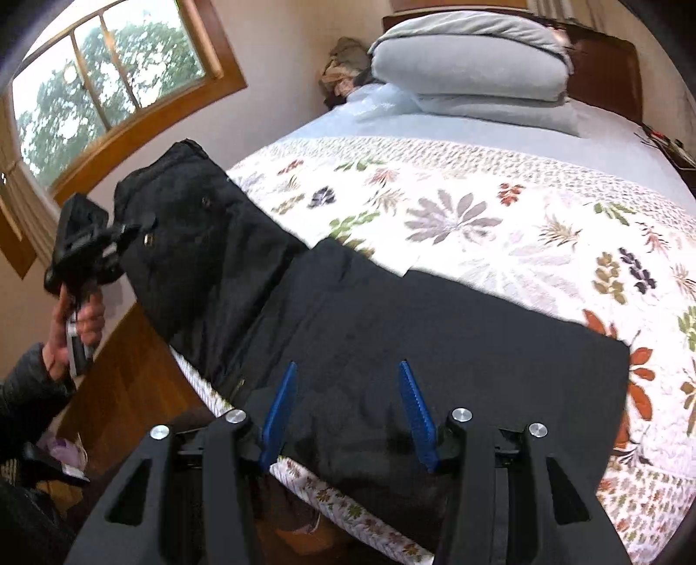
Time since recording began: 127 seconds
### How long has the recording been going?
It has been going for 127 seconds.

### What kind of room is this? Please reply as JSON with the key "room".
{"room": "bedroom"}

### The floral quilt at 500,217 and point 304,218: distance?
14.4 inches

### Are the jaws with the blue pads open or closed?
They are open.

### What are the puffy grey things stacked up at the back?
They look like pillows.

### Tell me the distance from the viewpoint to point 304,218.
20.0 inches

